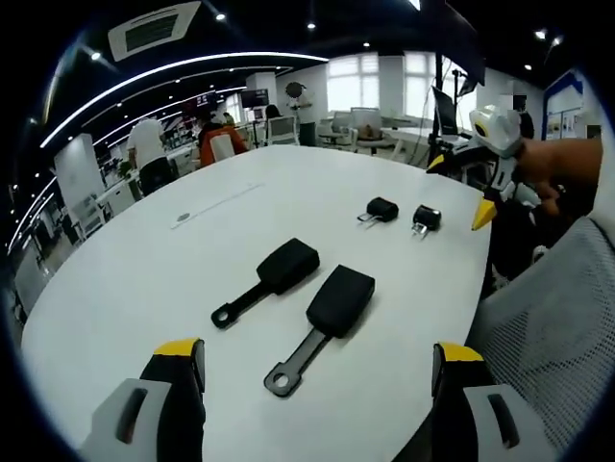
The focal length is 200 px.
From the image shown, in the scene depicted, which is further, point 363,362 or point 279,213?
point 279,213

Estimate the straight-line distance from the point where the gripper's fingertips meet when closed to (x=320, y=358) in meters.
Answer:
0.09

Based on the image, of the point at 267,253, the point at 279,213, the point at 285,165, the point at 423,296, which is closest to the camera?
the point at 423,296

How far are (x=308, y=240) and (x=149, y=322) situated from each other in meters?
0.29

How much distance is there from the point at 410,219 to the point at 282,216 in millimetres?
248

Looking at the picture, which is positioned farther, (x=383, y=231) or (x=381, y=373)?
(x=383, y=231)

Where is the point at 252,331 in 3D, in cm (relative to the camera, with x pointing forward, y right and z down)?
(21.2, -7.3, 9.8)

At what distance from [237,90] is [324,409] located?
683.6 centimetres

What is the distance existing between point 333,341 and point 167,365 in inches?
6.56

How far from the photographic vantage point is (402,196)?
422mm

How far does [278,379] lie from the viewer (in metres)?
0.17

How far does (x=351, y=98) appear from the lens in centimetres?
370.2

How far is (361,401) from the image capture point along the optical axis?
143mm

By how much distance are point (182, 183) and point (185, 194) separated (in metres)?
0.22

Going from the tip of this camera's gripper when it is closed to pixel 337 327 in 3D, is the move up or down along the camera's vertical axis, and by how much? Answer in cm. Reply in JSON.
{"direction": "down", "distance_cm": 2.3}

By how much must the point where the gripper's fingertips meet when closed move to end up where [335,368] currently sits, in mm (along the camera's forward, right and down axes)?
(57, 16, 60)

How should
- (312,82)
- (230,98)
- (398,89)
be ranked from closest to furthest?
(398,89) → (312,82) → (230,98)

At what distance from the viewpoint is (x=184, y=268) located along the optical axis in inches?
12.05

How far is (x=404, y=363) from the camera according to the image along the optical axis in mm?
166

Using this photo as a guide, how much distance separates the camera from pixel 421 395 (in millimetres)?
136

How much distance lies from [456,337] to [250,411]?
230 mm

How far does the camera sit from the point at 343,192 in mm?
456

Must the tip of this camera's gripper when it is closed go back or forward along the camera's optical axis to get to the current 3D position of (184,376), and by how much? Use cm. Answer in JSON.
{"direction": "back", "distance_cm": 5.8}

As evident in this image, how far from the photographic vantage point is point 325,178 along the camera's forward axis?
532 millimetres

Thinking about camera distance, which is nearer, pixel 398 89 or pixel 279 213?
pixel 279 213

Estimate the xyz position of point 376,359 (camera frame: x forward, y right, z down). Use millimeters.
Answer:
(175, 60, 113)

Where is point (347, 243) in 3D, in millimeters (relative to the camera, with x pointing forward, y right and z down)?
(315, 49, -3)
